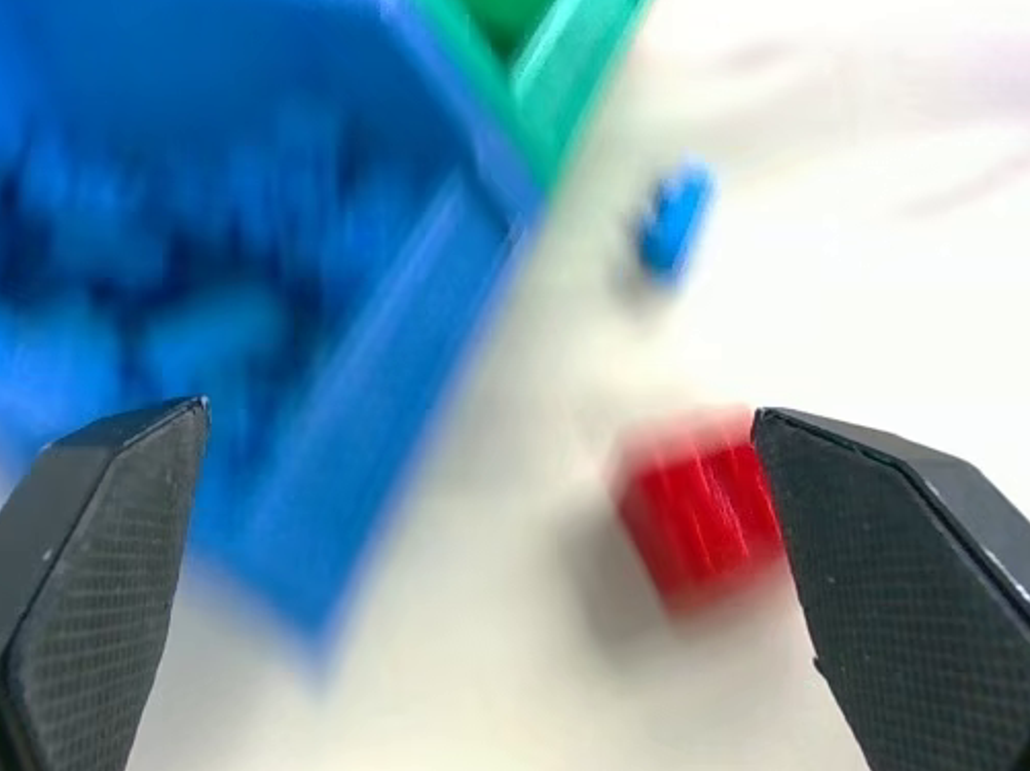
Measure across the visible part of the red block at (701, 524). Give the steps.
Actual size: about 3.5 cm
Edges: (673, 438), (725, 593)
Apparent size = sqrt((725 - 673)^2 + (593 - 438)^2) = 163 px
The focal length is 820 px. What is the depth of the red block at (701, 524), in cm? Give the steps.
Depth = focal length * actual size / apparent size = 820 * 3.5 / 163 = 17.6 cm
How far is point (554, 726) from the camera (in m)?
0.159
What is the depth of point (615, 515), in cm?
18.3
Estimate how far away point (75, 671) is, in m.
0.065
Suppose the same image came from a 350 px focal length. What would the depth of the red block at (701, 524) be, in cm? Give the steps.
Depth = focal length * actual size / apparent size = 350 * 3.5 / 163 = 7.5 cm
